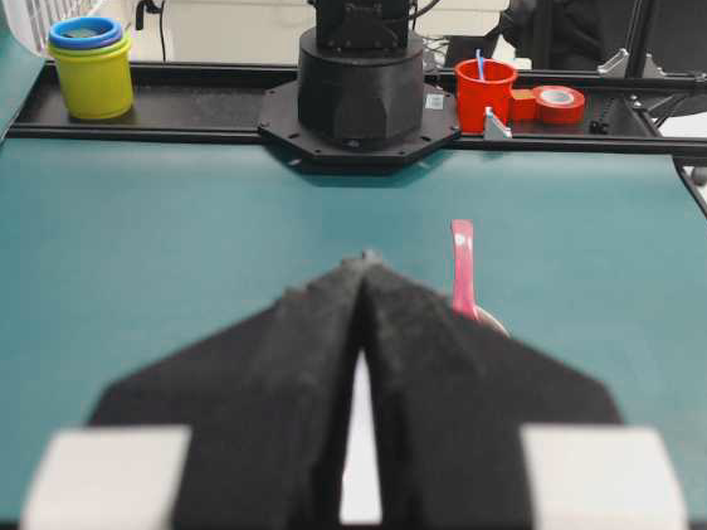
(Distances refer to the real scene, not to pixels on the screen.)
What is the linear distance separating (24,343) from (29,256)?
105 millimetres

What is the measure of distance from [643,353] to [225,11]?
113.2 centimetres

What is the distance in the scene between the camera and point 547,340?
564 mm

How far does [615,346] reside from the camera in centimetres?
56.0

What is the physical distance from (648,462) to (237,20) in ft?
4.937

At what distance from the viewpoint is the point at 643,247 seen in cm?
66.4

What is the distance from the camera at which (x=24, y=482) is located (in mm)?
445

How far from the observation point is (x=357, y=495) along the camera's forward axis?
1.426ft

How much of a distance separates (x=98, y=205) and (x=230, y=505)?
26.18 inches

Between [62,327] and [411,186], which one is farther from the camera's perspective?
[411,186]

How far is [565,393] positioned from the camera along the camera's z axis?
0.072 meters

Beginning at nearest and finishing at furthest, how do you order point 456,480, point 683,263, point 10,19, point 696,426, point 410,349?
1. point 456,480
2. point 410,349
3. point 696,426
4. point 683,263
5. point 10,19

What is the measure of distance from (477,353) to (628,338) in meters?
0.524

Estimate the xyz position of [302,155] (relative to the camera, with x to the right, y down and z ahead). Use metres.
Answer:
(-0.047, -0.101, 0.740)

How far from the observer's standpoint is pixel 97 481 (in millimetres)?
62

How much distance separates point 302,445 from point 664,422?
1.600 ft

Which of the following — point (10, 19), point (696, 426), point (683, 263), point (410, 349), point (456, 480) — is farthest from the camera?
point (10, 19)

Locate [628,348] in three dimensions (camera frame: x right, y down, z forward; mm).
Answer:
(192, 58, 561)

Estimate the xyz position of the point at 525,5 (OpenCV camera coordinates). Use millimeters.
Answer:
(383, -578, 1776)

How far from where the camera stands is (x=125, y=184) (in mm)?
717

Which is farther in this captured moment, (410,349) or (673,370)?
(673,370)

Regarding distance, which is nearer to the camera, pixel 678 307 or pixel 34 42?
pixel 678 307

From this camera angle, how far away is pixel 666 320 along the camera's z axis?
587mm
